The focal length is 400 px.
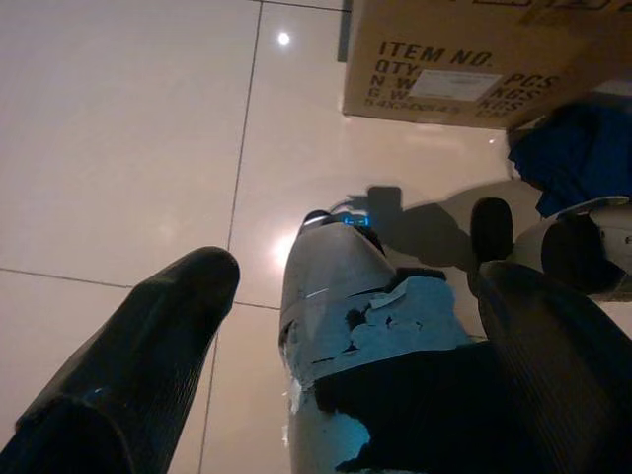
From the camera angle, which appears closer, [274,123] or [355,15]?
[355,15]

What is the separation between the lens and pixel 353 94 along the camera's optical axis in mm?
602

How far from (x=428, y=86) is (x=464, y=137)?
18.8 centimetres

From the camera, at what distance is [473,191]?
0.704 metres

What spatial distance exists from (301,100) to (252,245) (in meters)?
0.273

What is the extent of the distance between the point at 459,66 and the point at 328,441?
0.481 meters

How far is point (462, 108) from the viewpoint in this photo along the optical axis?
0.618 metres

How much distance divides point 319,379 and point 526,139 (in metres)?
0.652

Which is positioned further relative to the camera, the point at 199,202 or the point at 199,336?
the point at 199,202

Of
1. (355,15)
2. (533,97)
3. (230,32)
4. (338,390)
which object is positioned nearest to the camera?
(338,390)

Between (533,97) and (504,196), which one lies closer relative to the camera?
(533,97)

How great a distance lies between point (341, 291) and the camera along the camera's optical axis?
19.1cm

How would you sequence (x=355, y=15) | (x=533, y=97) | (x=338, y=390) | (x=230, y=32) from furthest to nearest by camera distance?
1. (x=230, y=32)
2. (x=533, y=97)
3. (x=355, y=15)
4. (x=338, y=390)

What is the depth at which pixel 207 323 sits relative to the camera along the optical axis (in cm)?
8.9

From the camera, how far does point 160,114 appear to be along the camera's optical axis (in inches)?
28.07

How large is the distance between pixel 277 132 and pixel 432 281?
0.582 m

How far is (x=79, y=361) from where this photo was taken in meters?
0.062

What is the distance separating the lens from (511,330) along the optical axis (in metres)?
0.081

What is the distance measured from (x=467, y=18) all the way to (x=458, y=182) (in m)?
0.361

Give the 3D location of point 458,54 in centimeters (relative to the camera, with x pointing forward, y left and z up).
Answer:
(45.3, -16.0, 21.1)

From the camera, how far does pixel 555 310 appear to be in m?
0.075

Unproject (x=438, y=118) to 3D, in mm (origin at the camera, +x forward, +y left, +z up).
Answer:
(672, -202, 204)

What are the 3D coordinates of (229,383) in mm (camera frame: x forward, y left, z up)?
(717, 162, -262)
